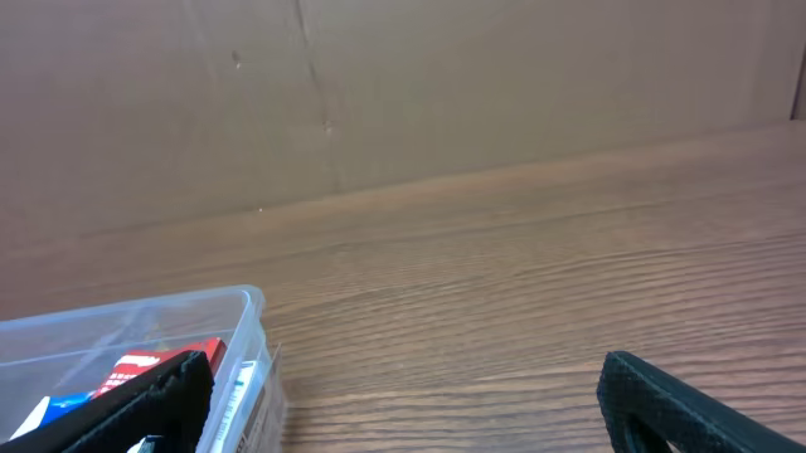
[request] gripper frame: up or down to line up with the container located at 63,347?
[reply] down
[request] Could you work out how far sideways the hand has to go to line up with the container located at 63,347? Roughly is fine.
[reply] 10 inches to the left
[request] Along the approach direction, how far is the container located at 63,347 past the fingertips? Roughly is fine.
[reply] 6 inches
